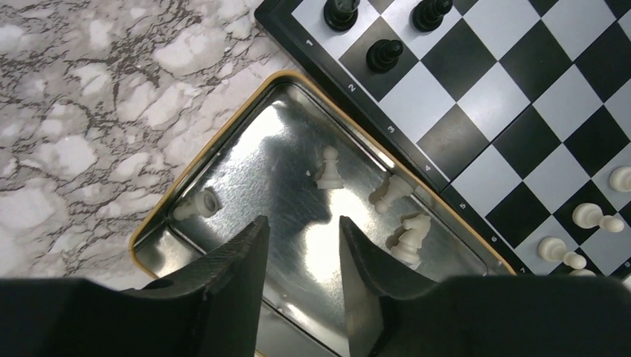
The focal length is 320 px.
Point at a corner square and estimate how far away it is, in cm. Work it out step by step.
Pixel: (454, 141)
Edge pixels: (433, 161), (472, 123)
Size in the image = √((472 − 433)² + (161 − 123)²) = 54 px
Real size ≈ 3.1 cm
Depth = focal length × real size / size in the image = 320 × 3.1 / 54 = 18.4 cm
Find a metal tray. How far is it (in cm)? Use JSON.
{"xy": [257, 163], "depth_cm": 18.9}
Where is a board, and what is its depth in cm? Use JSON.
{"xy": [498, 107], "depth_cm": 18.1}
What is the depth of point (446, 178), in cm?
18.8
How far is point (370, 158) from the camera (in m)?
0.194
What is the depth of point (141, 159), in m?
0.186
